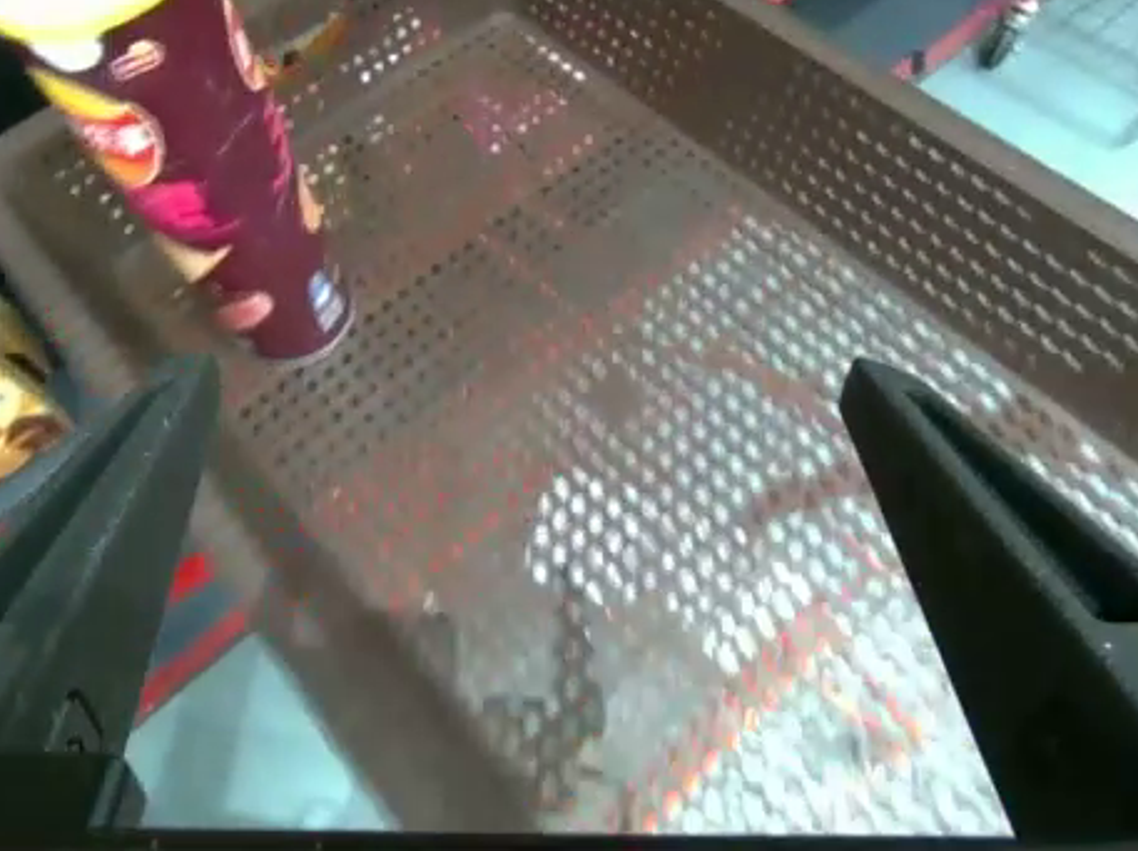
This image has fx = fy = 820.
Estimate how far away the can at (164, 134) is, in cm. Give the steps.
Real size ≈ 6.6 cm
Edge pixels: (112, 177), (257, 59)
Size in the image = √((257 − 112)² + (177 − 59)²) = 187 px
Depth = focal length × real size ÷ size in the image = 820 × 6.6 ÷ 187 = 28.9 cm
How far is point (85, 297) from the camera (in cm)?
37.4
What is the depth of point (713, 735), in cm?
34.4
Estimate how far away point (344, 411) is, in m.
0.414
